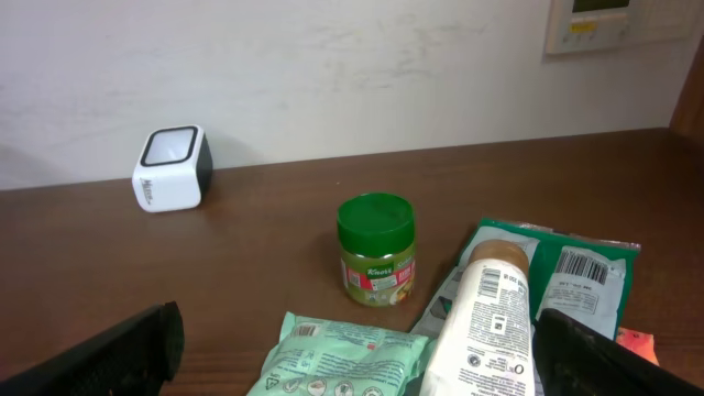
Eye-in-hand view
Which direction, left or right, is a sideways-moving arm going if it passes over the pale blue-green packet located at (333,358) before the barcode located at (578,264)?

right

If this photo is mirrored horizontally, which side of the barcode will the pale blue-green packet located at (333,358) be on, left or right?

right

